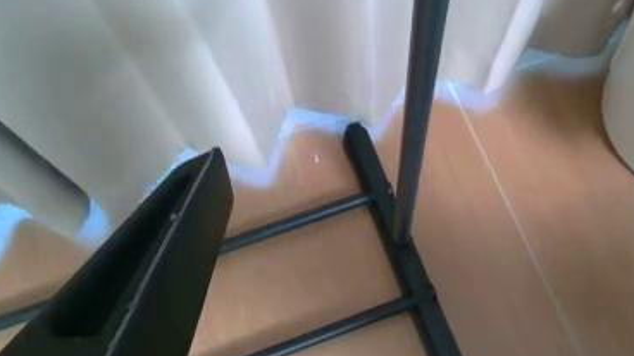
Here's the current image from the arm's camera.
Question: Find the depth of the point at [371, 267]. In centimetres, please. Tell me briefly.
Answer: Maybe 80.2 cm.

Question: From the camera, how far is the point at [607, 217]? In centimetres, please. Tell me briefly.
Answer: Close to 79.9 cm.

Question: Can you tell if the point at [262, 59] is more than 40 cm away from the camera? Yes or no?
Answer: yes

